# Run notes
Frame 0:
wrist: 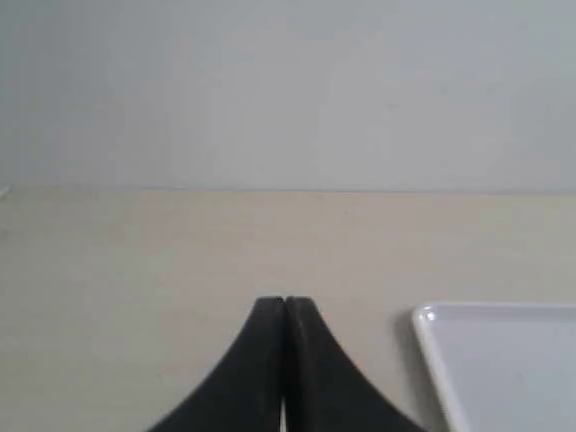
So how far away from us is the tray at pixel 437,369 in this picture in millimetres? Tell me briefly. Roughly 393 mm.
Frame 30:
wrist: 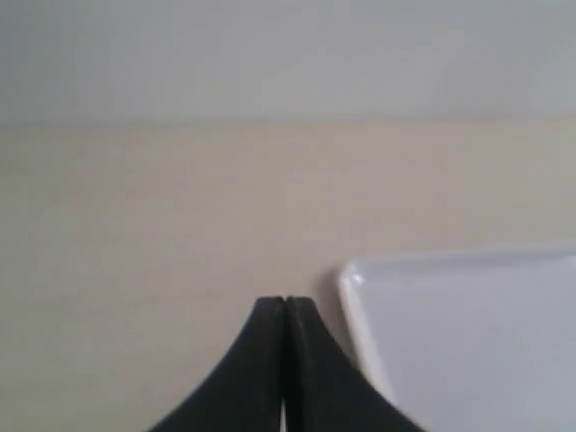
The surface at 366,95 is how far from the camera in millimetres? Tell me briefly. Somewhere near 559 mm.
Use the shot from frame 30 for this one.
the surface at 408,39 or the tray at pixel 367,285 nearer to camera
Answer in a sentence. The tray at pixel 367,285 is closer.
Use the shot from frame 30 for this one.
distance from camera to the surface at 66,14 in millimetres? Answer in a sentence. It's roughly 453 mm from the lens.
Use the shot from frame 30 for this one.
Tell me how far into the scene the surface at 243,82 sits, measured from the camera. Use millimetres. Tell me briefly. Estimated at 526 mm.
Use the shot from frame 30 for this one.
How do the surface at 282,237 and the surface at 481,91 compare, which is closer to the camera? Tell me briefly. Closer: the surface at 282,237
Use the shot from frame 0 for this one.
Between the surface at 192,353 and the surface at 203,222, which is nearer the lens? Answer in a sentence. The surface at 192,353 is closest.
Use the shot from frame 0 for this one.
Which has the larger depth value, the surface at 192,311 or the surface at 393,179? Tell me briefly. The surface at 393,179, I'd say.
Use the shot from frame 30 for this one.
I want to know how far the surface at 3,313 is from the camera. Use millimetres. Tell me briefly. Roughly 350 mm from the viewpoint.
